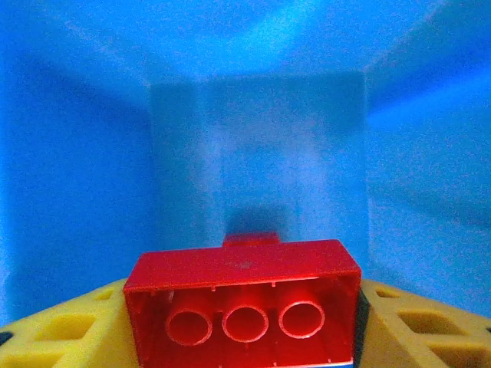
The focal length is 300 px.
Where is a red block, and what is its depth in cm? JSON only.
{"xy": [266, 302], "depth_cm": 8.4}
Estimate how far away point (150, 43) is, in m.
0.123
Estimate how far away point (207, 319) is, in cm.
8.0
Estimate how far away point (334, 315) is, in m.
0.086
